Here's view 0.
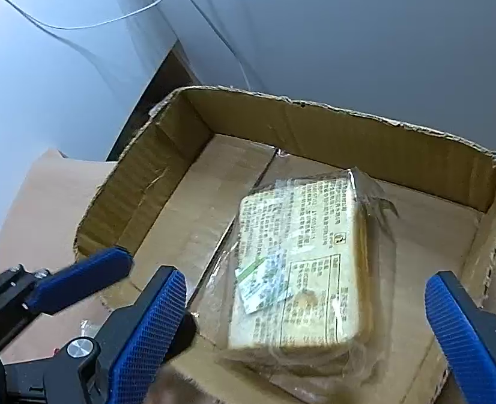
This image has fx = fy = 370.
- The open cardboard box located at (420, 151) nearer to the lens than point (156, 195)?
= yep
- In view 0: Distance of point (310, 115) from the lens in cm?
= 23.5
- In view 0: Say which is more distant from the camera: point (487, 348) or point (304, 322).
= point (304, 322)
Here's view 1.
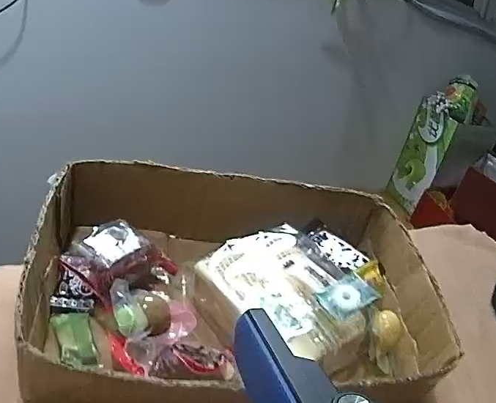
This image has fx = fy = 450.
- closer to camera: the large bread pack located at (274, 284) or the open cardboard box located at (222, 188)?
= large bread pack
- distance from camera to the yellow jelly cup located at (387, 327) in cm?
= 29.0
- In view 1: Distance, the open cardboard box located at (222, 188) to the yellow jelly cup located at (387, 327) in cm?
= 15.8
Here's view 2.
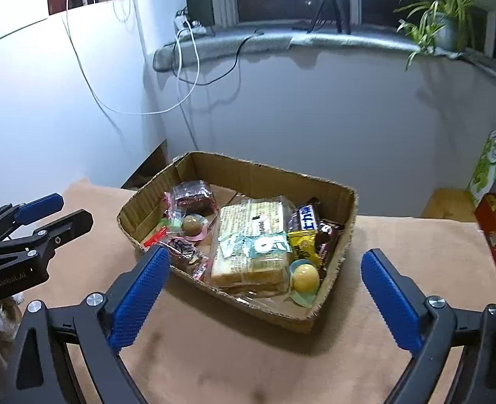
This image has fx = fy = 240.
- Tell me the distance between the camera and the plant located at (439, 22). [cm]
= 30.6
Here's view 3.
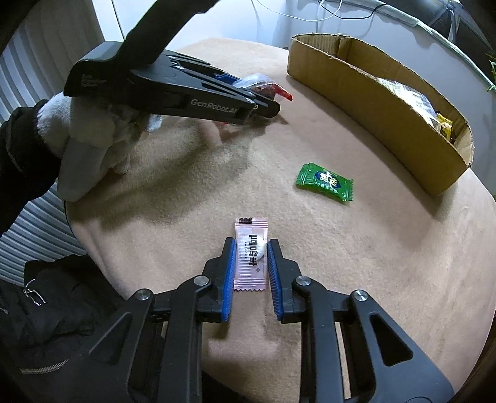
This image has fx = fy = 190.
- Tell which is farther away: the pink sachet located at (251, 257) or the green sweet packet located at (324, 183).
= green sweet packet
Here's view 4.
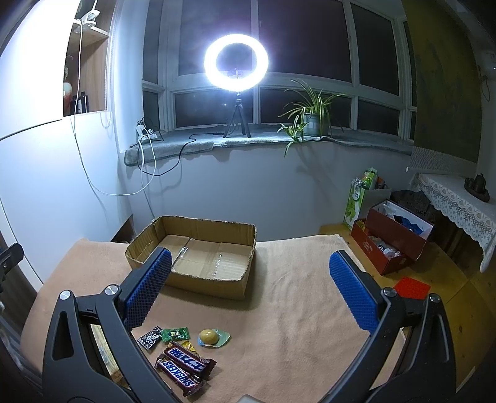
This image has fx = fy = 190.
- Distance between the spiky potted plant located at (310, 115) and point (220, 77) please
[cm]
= 40.7
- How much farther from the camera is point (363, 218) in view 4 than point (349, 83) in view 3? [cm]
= 65.5
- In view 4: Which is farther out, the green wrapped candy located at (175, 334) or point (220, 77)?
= point (220, 77)
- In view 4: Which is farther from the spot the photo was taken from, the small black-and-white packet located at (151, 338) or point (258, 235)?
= point (258, 235)
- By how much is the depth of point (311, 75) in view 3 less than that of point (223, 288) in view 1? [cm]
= 8.6
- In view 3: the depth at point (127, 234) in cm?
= 13.1
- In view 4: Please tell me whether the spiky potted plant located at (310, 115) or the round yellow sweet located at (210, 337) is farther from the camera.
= spiky potted plant
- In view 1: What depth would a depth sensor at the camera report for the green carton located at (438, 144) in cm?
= 91.5
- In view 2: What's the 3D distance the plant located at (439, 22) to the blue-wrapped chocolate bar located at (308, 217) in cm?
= 55.9
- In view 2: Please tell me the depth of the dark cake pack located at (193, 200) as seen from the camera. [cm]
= 32.5
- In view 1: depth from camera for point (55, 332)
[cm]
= 24.7
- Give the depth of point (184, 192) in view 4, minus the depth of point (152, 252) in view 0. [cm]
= 51.9
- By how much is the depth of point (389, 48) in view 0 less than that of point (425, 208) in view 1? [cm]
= 35.7
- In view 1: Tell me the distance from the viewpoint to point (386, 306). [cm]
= 33.5
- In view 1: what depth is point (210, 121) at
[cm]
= 74.9
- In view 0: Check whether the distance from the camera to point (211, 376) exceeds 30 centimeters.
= nope
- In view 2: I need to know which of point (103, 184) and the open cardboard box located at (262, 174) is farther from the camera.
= point (103, 184)
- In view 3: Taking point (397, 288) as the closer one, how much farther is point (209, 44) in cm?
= 22.8
